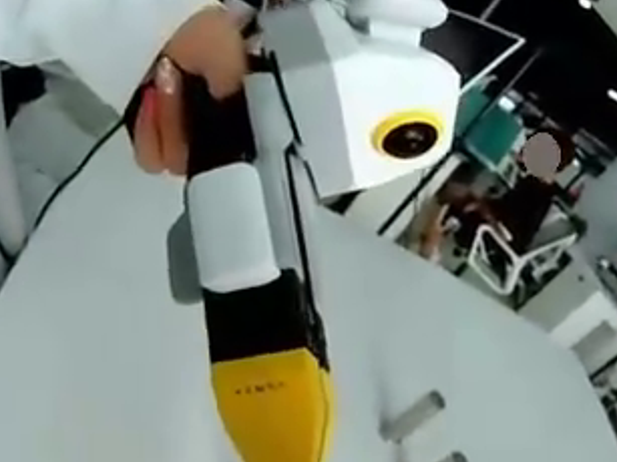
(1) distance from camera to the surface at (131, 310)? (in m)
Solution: about 0.305 m
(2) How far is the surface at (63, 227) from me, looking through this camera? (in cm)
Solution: about 33.3 cm
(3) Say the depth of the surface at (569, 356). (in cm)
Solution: about 91.3 cm
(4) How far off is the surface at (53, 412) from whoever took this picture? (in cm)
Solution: about 20.7 cm
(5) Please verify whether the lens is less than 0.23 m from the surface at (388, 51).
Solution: yes
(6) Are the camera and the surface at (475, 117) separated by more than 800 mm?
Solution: yes
